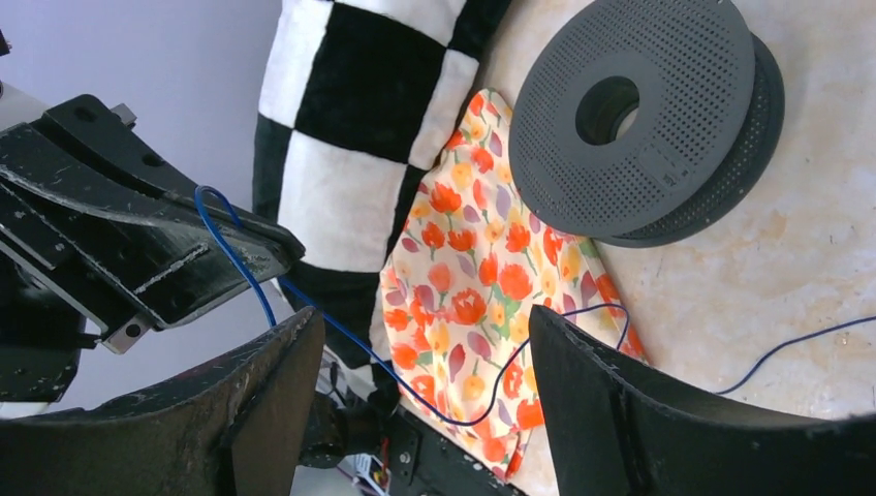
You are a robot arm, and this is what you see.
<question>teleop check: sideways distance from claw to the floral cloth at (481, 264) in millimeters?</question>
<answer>54mm to the right</answer>
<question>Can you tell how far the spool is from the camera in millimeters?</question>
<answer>Roughly 317mm</answer>
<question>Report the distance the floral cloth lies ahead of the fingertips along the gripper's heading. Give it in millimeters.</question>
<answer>Roughly 237mm</answer>
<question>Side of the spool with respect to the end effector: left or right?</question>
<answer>Right</answer>
